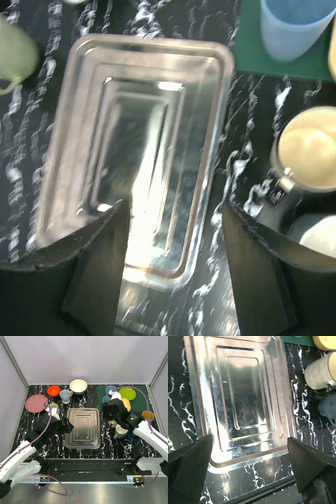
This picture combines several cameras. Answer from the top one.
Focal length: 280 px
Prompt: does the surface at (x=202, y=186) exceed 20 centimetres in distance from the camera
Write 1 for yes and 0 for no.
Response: 1

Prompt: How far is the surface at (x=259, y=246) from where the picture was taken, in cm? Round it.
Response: 8 centimetres.

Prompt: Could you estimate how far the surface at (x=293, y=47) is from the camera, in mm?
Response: 313 millimetres.

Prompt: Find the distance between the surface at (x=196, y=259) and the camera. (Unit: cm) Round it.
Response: 38 centimetres.

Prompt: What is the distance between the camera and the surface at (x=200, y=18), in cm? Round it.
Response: 40 centimetres.

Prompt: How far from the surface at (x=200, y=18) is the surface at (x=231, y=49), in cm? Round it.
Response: 7 centimetres.

